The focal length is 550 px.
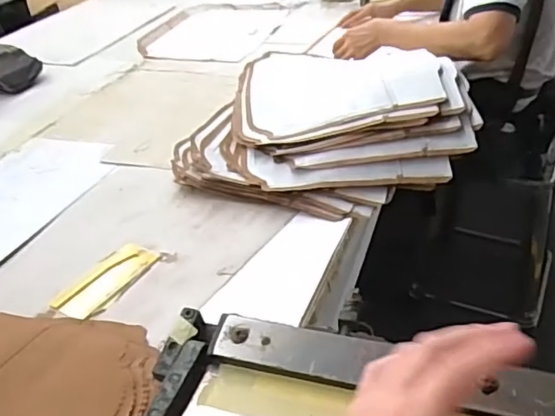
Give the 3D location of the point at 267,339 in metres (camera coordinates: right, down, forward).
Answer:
(-0.008, 0.102, 0.428)

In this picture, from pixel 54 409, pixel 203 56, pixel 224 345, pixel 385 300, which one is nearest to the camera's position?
pixel 224 345

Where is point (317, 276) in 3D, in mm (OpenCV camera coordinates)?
(49, 85, 685)

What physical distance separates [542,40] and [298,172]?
0.712 m

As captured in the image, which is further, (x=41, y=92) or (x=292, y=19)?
(x=292, y=19)

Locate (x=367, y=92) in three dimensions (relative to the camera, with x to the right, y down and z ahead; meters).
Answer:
(0.145, -0.186, 0.890)

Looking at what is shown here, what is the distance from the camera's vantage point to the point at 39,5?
2.353m

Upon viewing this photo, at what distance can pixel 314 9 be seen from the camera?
1.708 meters

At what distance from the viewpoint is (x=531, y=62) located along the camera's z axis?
1.206 metres

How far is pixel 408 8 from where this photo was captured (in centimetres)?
151.7

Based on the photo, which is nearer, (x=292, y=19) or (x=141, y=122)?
(x=141, y=122)

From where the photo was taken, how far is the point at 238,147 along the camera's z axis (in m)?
0.903

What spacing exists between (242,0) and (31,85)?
78.1 centimetres

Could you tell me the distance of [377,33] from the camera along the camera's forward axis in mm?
1164

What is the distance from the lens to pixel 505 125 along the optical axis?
49.66 inches

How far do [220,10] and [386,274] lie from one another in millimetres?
948

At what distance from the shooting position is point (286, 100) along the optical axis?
3.074ft

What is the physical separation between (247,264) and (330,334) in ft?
0.997

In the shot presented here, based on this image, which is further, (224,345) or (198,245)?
(198,245)

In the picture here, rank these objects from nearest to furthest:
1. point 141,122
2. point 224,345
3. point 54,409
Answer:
point 224,345 < point 54,409 < point 141,122

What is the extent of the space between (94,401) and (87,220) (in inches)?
14.59

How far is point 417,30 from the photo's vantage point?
1.088m

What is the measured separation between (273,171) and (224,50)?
2.526 ft
